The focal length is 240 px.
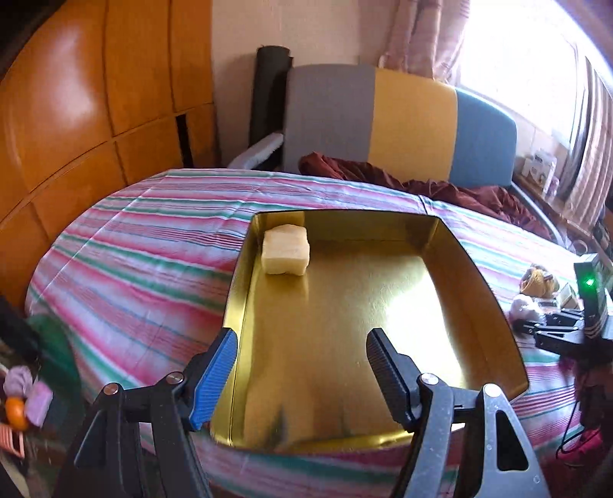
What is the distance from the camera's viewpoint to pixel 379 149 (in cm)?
86.8

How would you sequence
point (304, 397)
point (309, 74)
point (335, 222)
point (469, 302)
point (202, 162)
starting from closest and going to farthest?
point (304, 397) → point (469, 302) → point (335, 222) → point (309, 74) → point (202, 162)

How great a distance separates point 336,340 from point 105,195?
869 millimetres

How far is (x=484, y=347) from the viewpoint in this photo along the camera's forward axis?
0.652ft

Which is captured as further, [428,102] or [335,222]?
[428,102]

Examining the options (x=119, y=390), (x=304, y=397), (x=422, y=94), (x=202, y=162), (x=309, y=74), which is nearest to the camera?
(x=119, y=390)

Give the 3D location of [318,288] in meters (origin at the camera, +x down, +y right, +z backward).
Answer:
(0.026, 0.020, -0.278)

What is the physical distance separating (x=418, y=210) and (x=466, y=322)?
0.858 feet

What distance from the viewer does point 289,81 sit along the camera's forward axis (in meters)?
0.806

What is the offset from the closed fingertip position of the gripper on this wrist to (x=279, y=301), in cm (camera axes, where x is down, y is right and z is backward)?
(0.5, -2.5, -13.2)

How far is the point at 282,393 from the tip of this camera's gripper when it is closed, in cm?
9.9

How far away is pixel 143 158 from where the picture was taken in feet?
2.382

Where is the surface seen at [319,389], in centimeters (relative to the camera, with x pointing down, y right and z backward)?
(11.0, 1.6, -19.2)

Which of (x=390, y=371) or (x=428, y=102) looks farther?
(x=428, y=102)

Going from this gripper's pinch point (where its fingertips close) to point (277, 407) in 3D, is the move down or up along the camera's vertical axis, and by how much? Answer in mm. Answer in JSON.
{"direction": "down", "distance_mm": 88}

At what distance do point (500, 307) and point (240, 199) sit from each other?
1.503 ft

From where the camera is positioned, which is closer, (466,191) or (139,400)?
(139,400)

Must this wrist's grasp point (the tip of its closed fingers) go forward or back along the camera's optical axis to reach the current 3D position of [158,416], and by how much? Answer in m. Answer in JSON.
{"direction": "back", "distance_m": 0.078}

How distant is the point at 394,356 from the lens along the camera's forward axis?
0.086 m

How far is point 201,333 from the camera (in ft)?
0.762

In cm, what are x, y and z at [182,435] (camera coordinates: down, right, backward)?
(4.8, -3.4, -4.8)

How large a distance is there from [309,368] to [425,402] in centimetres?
15.6

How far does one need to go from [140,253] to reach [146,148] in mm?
706

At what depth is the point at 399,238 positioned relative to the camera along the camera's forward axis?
336 millimetres

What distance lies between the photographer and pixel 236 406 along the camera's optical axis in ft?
0.580

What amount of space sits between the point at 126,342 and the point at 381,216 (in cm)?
37.5

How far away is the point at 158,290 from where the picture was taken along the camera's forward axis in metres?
0.274
